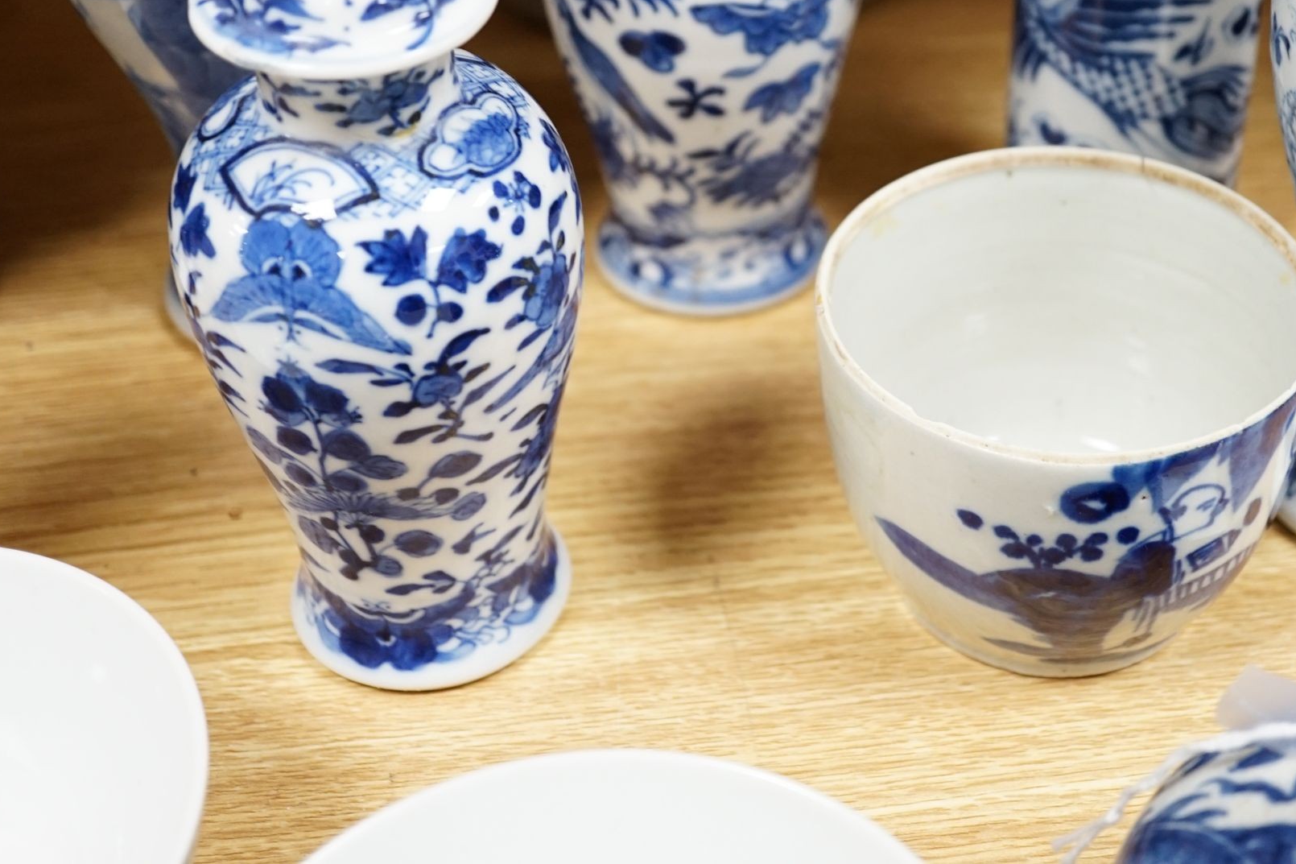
**Question:** Is distance camera to the blue and white porcelain vase at [381, 271] smaller than 56 centimetres?
**Answer:** Yes.

**Question:** the depth at the small blue and white cup?
**Answer:** I'd estimate 55.4 centimetres.

**Question:** Work out how far the spot at pixel [264, 140] is from the camera's viewpoint.
**Answer:** 44.7 centimetres.

